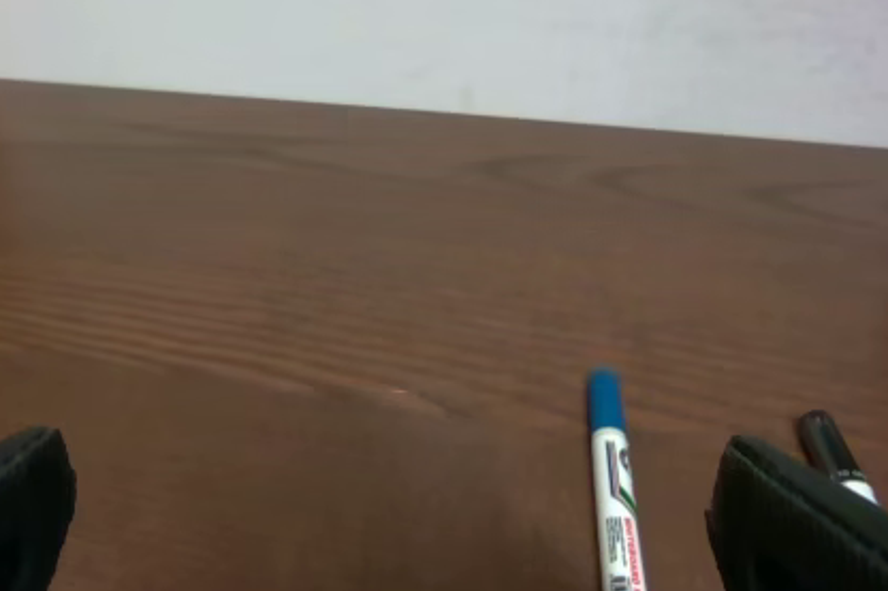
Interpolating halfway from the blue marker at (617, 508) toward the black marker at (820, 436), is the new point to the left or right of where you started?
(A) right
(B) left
A
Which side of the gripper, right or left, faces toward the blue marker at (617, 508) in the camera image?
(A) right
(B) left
A
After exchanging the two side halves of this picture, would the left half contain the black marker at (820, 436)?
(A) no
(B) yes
B
